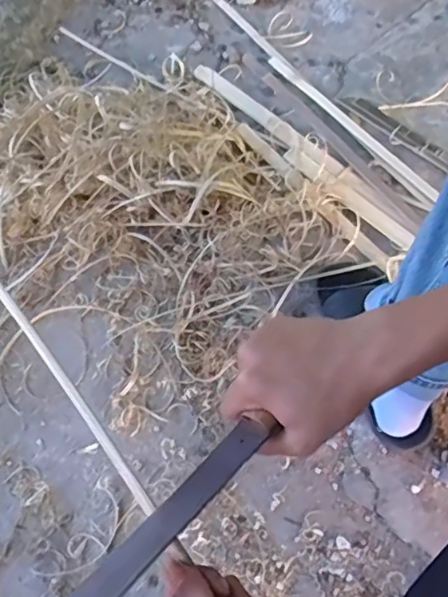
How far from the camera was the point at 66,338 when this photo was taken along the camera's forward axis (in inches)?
35.10

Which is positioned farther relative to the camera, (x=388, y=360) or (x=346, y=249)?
(x=346, y=249)

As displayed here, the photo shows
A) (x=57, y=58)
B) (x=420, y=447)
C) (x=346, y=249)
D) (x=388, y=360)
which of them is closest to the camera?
(x=388, y=360)

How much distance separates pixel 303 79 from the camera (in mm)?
1027

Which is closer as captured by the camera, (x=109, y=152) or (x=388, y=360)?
(x=388, y=360)

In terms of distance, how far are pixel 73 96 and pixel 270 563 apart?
0.766 metres

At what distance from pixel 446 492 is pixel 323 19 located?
0.909 meters

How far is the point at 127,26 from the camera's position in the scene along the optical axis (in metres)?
1.130

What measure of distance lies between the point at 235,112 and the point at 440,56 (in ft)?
1.302

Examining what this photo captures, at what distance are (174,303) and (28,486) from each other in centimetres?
34.3

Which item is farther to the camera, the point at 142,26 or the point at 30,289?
the point at 142,26

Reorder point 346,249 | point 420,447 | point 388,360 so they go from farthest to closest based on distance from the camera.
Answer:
1. point 346,249
2. point 420,447
3. point 388,360

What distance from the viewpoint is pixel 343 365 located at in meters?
0.357

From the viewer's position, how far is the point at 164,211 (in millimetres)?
904

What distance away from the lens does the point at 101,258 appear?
0.903 m

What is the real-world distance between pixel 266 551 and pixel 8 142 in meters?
0.758

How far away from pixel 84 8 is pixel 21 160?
45.8 centimetres

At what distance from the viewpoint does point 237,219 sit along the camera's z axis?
0.884 metres

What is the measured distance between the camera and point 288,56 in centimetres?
107.2

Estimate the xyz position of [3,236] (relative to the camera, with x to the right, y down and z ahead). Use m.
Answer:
(-0.373, -0.105, 0.931)

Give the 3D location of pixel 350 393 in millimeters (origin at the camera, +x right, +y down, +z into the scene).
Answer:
(81, 61, 358)

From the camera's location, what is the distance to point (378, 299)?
0.705m

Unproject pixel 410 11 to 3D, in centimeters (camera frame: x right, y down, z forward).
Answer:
(36.6, -56.6, 107.3)
